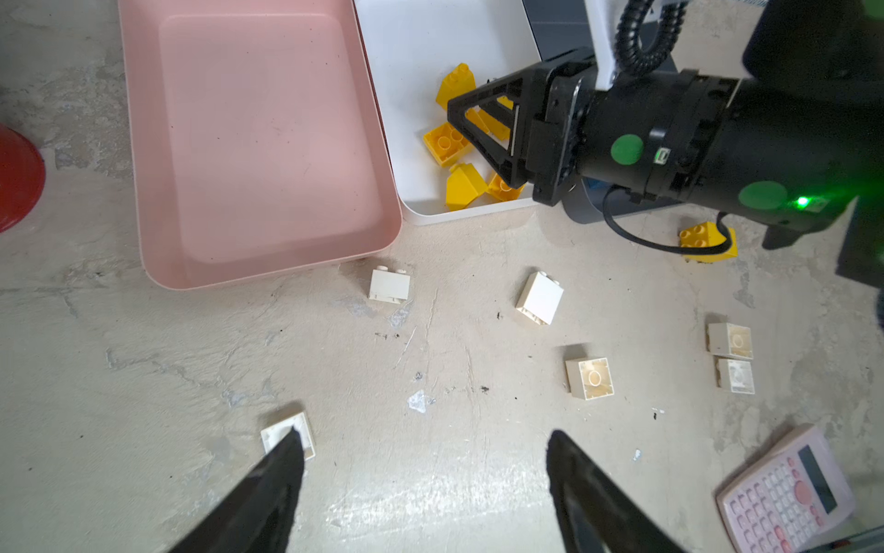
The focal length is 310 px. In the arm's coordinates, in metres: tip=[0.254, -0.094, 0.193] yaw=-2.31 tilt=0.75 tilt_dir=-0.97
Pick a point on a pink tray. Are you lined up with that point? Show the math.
Pink tray: pixel (265, 189)
Where the gripper would land if lowered straight down: (376, 387)
Error right in the image ~ -0.106 m
Error up in the image ~ 0.159 m
Image right, in the arm's axes = (cos(yaw), sin(yaw)) = (cos(-2.31), sin(-2.31)) = (-0.674, -0.739)
Image up, in the arm's axes = (-sin(yaw), cos(yaw)) = (0.739, -0.674)
Move = error right * image right + error up * image up = -0.106 * (-0.674, -0.739) + 0.159 * (0.739, -0.674) = (0.189, -0.029) m
Goal = tip + move = (0.254, -0.094) + (0.189, -0.029) = (0.443, -0.123) m
Distance to move = sqrt(0.189**2 + (-0.029)**2) = 0.191 m
Lined up (within 0.02 m)? 0.191 >= 0.02, so no
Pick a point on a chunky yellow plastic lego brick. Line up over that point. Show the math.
Chunky yellow plastic lego brick: pixel (468, 187)
Where the gripper would land if lowered straight down: (376, 387)
Error right in the image ~ 0.075 m
Error up in the image ~ 0.167 m
Image right, in the arm's axes = (cos(yaw), sin(yaw)) = (cos(-2.31), sin(-2.31)) = (-0.674, -0.739)
Image up, in the arm's axes = (-sin(yaw), cos(yaw)) = (0.739, -0.674)
Move = error right * image right + error up * image up = 0.075 * (-0.674, -0.739) + 0.167 * (0.739, -0.674) = (0.073, -0.168) m
Goal = tip + move = (0.254, -0.094) + (0.073, -0.168) = (0.327, -0.262) m
Distance to move = sqrt(0.073**2 + (-0.168)**2) = 0.183 m
Already lined up (within 0.02 m)? 0.183 >= 0.02, so no
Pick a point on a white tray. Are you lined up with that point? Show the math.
White tray: pixel (421, 37)
Where the gripper would land if lowered straight down: (376, 387)
Error right in the image ~ 0.036 m
Error up in the image ~ 0.349 m
Image right, in the arm's axes = (cos(yaw), sin(yaw)) = (cos(-2.31), sin(-2.31)) = (-0.674, -0.739)
Image up, in the arm's axes = (-sin(yaw), cos(yaw)) = (0.739, -0.674)
Move = error right * image right + error up * image up = 0.036 * (-0.674, -0.739) + 0.349 * (0.739, -0.674) = (0.234, -0.262) m
Goal = tip + move = (0.254, -0.094) + (0.234, -0.262) = (0.488, -0.356) m
Distance to move = sqrt(0.234**2 + (-0.262)**2) = 0.351 m
Lined up (within 0.02 m)? 0.351 >= 0.02, so no
